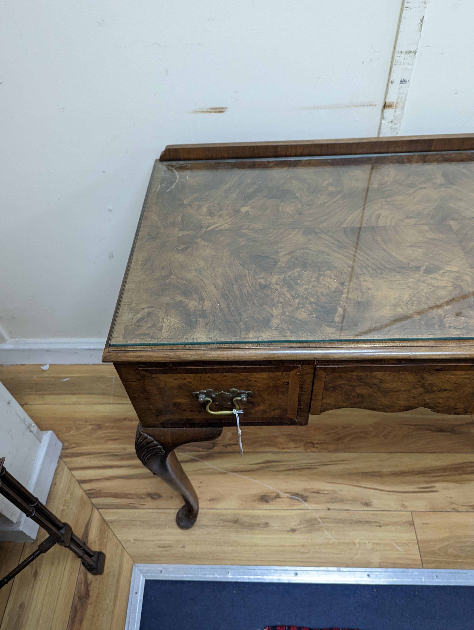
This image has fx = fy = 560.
Prompt: So which is further, the drawer front located at (253, 380) or the turned wooden leg located at (168, 463)? Answer in JSON.
Response: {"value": "turned wooden leg"}

Prompt: open gripper how much for the white tag string? Give it in mm. Answer in JSON.
Response: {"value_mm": 4}

Prompt: Where along the depth axis is the brass drawer handle, counting from the camera? Give it in mm. Answer in JSON.
Response: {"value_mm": 953}

